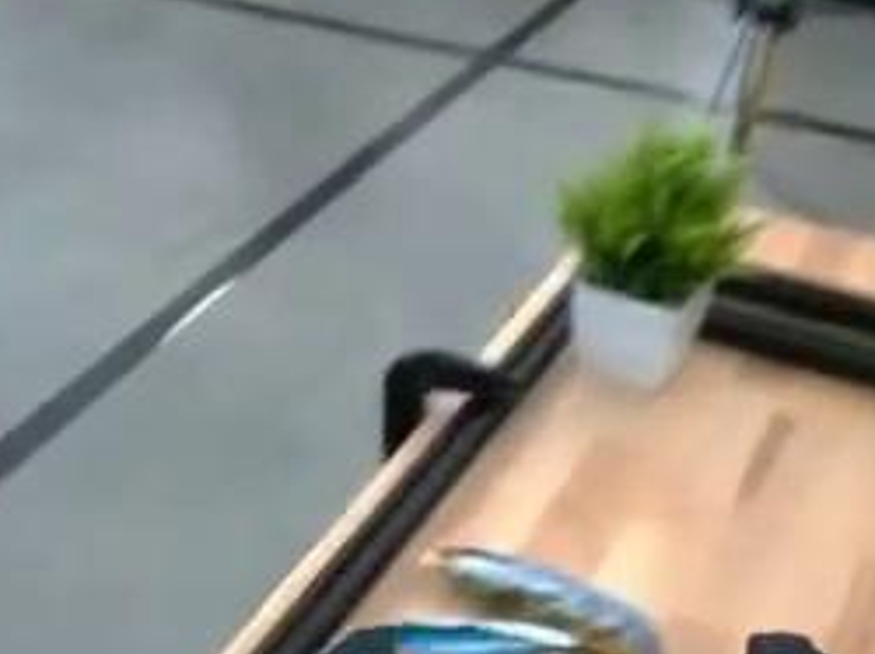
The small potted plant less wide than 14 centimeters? yes
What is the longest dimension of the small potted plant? 14.3 centimeters
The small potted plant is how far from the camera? 62.4 centimeters
